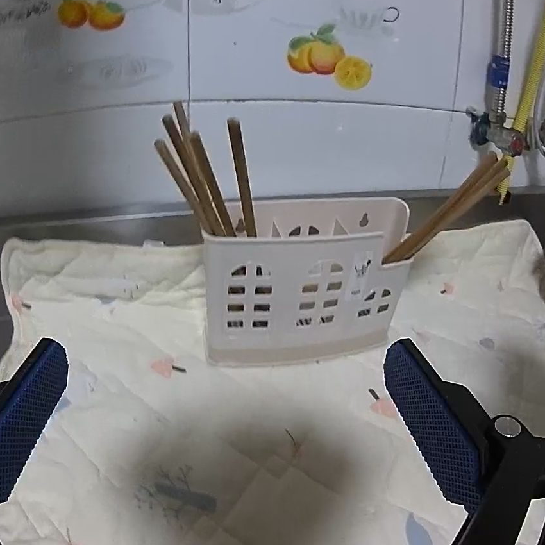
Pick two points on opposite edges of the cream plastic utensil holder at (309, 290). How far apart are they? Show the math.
Real span ≈ 15.2 cm
Edges: (306, 200), (310, 359)
Span in pixels = √((310 − 306)² + (359 − 200)²) = 159 px
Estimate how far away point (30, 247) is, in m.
0.360
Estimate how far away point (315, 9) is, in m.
0.348
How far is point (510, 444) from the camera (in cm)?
5.5
